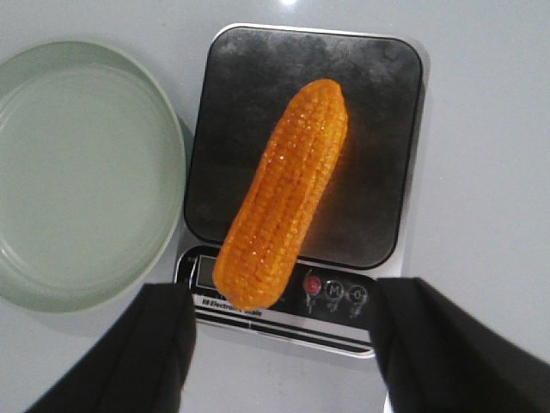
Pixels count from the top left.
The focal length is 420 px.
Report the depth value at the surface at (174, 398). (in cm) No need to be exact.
9 cm
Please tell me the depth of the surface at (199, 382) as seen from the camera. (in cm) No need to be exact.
31 cm
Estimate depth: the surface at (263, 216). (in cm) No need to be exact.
23 cm
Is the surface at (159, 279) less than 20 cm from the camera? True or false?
false
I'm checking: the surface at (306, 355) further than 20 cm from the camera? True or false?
true
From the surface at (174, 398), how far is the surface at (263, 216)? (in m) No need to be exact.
0.15 m
